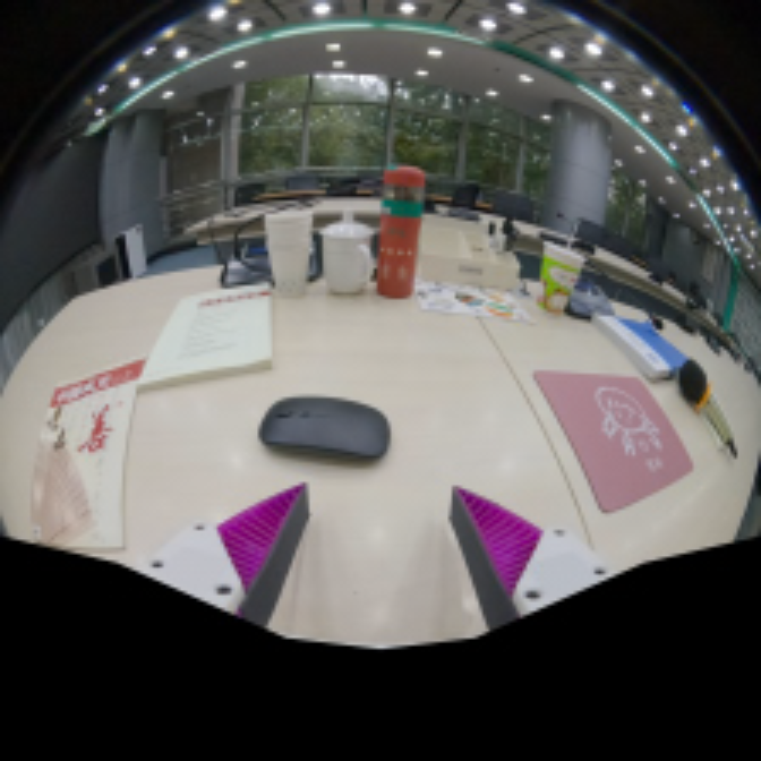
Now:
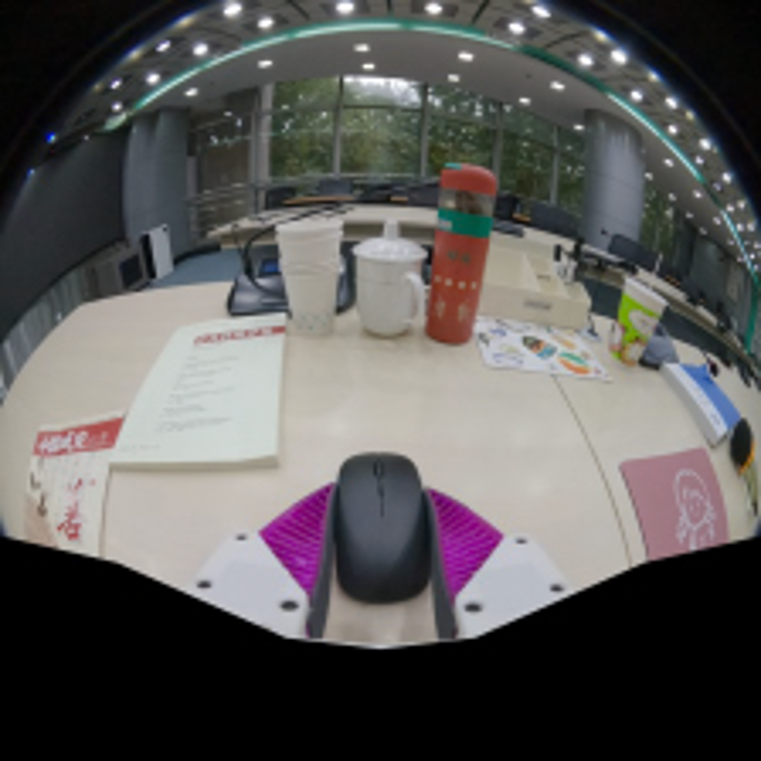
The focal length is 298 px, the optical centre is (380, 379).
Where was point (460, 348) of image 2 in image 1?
[403, 300]
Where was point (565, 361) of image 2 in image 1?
[491, 309]
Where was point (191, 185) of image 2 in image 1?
[163, 185]
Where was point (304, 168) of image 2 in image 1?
[271, 163]
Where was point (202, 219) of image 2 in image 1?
[172, 219]
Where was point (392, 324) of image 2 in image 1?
[350, 284]
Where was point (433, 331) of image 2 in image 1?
[382, 289]
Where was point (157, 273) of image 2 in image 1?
[133, 272]
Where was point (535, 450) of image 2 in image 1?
[455, 358]
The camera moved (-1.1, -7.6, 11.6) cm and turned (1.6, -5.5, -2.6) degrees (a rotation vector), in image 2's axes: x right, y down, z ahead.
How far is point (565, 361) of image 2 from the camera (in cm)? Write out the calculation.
Same point in image 1: (491, 309)
Lens distortion: too large to triangulate
Estimated depth ≈ 35.9 cm
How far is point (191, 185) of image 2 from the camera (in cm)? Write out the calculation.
Same point in image 1: (163, 185)
Lens distortion: too large to triangulate
Estimated depth ≈ 348.9 cm
